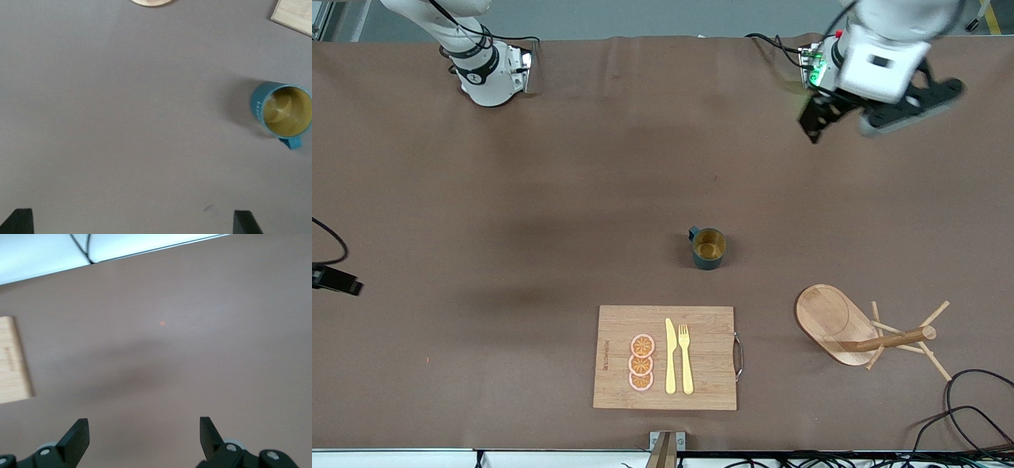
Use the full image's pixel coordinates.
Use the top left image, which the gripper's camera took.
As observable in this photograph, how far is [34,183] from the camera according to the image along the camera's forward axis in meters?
0.662

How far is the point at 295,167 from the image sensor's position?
622mm

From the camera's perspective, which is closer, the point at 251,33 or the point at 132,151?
the point at 251,33

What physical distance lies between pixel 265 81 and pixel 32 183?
47.8cm

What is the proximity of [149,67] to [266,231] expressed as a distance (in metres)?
0.375

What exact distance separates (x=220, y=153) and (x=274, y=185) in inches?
4.52

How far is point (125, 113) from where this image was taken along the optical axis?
627mm

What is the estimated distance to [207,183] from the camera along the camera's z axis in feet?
2.094

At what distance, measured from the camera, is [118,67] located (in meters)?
0.614

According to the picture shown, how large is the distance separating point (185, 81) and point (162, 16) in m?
0.122

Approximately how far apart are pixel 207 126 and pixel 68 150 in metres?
0.263

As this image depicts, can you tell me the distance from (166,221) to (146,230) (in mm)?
44

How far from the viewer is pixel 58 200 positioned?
66.4cm

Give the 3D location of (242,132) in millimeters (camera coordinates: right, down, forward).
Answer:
(156, 28, 619)

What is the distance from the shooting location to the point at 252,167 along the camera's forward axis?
2.059 ft

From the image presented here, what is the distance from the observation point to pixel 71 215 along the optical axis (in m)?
0.667

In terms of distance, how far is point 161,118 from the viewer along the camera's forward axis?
624mm

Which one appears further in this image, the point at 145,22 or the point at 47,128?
the point at 47,128

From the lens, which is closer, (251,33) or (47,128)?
(251,33)

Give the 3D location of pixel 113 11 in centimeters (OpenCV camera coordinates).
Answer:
(-7.6, -18.8, 59.8)

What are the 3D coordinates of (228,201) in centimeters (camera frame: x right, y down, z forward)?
(13.5, 15.8, 64.1)
